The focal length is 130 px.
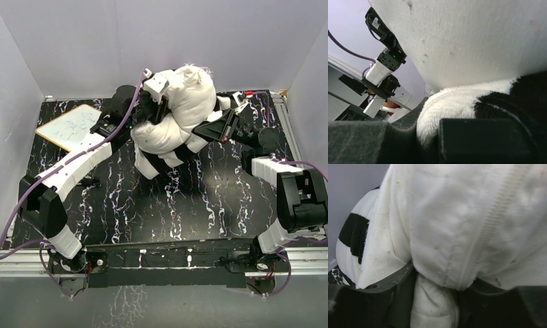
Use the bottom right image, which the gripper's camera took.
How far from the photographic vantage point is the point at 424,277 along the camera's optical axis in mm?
99

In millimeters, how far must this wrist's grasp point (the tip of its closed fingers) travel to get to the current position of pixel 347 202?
382

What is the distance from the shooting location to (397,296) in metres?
0.081

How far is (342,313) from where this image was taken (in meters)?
0.040

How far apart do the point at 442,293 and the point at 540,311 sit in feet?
0.236

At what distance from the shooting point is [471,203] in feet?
0.224

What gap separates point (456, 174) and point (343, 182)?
1.336 feet

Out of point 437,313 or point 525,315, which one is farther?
point 437,313

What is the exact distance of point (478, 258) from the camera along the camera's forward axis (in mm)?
78

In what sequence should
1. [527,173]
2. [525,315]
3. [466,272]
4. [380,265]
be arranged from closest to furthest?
[525,315], [527,173], [466,272], [380,265]

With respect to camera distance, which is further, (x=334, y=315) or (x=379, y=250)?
(x=379, y=250)

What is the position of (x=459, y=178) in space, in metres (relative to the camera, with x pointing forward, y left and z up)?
(0.068, -0.013, 0.035)

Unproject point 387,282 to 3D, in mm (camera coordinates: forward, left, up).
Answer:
(85, 30, -23)

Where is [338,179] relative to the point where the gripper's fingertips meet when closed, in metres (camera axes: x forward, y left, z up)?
(0.194, 0.248, 0.194)

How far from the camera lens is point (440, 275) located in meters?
0.086

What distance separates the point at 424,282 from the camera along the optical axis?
0.100 meters

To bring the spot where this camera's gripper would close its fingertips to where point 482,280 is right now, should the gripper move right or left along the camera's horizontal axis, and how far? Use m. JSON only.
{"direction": "right", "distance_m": 0.033}

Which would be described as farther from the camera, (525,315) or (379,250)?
(379,250)

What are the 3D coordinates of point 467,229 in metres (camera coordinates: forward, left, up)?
(0.071, -0.017, 0.009)

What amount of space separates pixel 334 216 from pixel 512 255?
1.541ft

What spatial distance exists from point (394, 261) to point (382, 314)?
5.2 cm

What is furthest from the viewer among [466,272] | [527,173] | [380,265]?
[380,265]

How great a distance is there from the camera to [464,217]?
7.0 centimetres

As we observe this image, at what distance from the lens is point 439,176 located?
0.235 feet

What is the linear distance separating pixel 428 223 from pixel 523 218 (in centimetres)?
5.2

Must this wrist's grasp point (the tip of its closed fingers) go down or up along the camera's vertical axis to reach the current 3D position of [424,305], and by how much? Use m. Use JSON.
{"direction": "down", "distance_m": 0.024}

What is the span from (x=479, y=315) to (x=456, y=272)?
29mm
